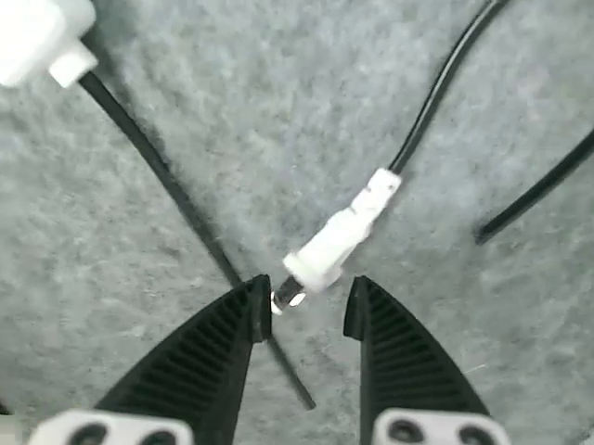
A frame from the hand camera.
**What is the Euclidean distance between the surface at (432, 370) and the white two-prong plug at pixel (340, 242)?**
2 in

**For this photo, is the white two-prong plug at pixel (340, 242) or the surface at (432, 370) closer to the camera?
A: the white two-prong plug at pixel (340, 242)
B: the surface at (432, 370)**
B: the surface at (432, 370)

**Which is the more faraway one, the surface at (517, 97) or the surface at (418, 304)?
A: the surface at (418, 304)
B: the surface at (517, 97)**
A: the surface at (418, 304)

